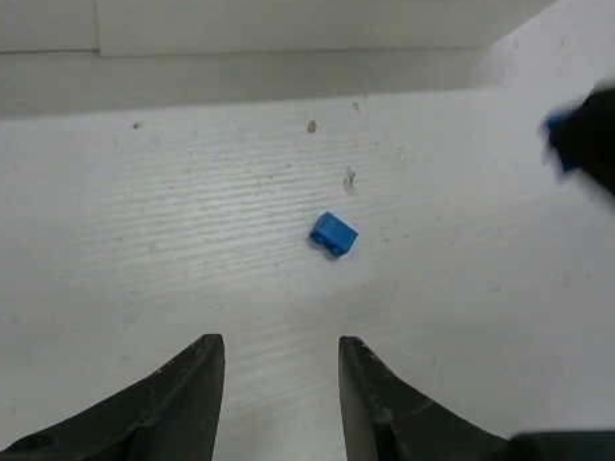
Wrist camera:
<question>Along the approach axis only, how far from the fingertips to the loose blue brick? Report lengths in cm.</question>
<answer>roughly 6 centimeters</answer>
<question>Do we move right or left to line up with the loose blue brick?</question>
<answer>right</answer>
